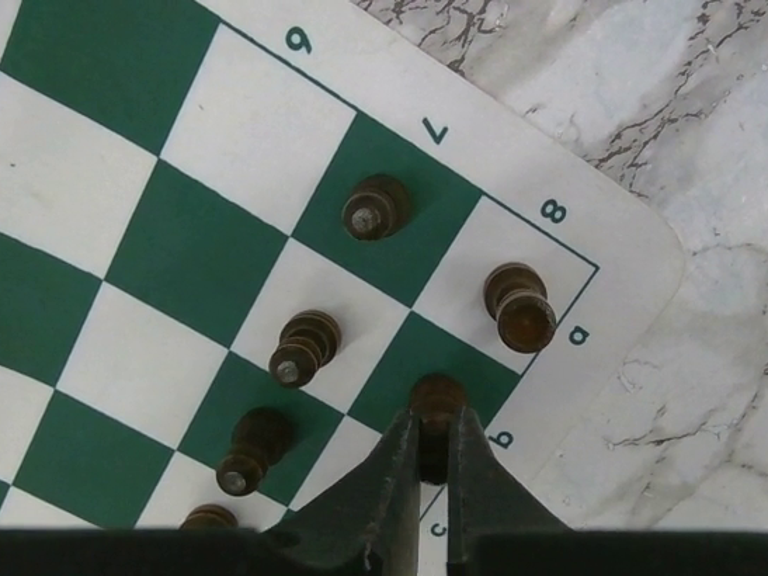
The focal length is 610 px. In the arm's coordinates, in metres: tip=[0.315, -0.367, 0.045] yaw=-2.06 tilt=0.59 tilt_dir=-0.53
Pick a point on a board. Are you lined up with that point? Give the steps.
Board: at (125, 148)
Spot straight below the gripper: (438, 387)
Offset right in the image: about -0.077 m
Offset up in the image: about 0.064 m
Image right, in the arm's axes = (cos(yaw), sin(yaw)) = (cos(-2.06), sin(-2.06)) = (-0.470, -0.883)
Image up, in the arm's axes = (-sin(yaw), cos(yaw)) = (0.883, -0.470)
Move = offset right * image right + offset up * image up = -0.077 * (-0.470, -0.883) + 0.064 * (0.883, -0.470) = (0.093, 0.038) m
Target = tip + move = (0.315, -0.367) + (0.093, 0.038) = (0.408, -0.329) m
Distance to move = sqrt(0.093^2 + 0.038^2) = 0.100 m
Lined up (within 0.02 m)? 0.100 >= 0.02, so no
